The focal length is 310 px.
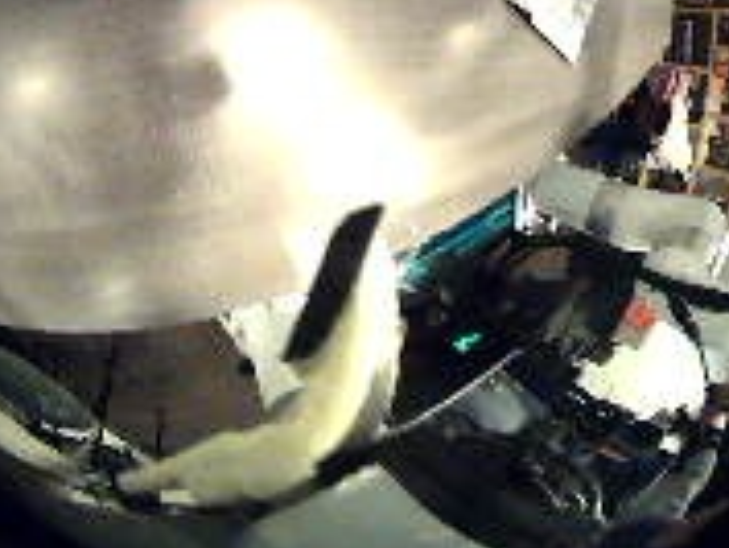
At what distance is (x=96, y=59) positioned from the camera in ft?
0.367

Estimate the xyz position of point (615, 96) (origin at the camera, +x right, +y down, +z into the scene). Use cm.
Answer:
(41.4, -21.8, 36.5)

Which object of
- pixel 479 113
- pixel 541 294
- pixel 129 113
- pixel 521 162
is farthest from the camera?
pixel 541 294

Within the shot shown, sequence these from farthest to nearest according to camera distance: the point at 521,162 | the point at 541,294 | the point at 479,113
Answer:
1. the point at 541,294
2. the point at 521,162
3. the point at 479,113

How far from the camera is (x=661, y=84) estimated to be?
1.015 metres

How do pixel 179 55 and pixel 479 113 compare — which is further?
pixel 479 113

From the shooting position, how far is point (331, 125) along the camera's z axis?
0.193 metres

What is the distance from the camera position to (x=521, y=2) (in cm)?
17.6

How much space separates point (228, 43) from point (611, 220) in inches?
19.68

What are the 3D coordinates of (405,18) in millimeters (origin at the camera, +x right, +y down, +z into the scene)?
(29, -164, 159)

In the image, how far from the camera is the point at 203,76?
0.141 metres

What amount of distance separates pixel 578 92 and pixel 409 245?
289mm

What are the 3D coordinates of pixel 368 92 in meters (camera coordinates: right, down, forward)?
(0.002, -0.117, 0.187)

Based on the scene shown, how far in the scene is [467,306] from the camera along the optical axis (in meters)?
0.529

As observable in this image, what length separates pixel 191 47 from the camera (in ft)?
0.416

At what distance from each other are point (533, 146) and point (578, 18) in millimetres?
161

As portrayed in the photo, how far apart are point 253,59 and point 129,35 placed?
0.242 ft

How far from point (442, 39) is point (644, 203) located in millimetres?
383

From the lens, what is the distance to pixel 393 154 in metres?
0.230

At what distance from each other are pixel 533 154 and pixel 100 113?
397 mm

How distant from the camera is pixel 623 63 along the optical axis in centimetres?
33.5

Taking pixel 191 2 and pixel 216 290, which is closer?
pixel 191 2
